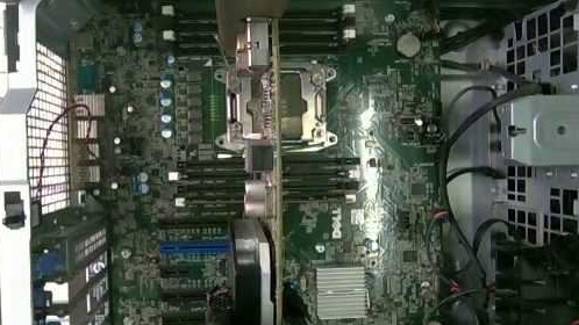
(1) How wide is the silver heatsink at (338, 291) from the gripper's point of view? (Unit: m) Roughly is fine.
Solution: 0.04 metres.
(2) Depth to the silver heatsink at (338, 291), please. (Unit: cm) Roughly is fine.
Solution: 39 centimetres.
